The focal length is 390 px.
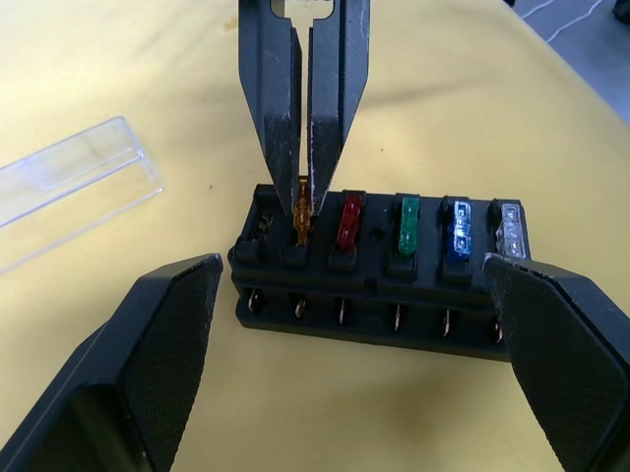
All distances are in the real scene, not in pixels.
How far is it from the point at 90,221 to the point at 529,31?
0.888 ft

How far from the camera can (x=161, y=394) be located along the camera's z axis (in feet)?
0.220

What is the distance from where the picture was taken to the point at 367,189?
6.78 inches

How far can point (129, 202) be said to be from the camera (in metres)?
0.178

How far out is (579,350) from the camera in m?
0.065

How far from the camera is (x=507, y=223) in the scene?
0.119 meters

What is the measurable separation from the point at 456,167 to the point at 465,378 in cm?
9.4

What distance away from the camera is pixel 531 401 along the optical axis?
80 mm

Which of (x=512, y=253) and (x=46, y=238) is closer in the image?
(x=512, y=253)

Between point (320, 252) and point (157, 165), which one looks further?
point (157, 165)

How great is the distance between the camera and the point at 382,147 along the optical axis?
18.7 cm

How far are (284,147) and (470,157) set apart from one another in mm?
107

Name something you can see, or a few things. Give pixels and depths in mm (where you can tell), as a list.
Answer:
- clear cover (69, 181)
- black fuse box (384, 289): 116 mm

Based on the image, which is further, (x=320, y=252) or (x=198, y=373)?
(x=320, y=252)

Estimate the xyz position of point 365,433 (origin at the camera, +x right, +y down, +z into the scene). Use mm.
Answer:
(15, 59, 115)

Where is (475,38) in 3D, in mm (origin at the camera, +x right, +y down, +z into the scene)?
(99, -121, 236)

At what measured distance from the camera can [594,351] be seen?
62 mm

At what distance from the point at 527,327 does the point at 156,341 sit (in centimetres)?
7.4
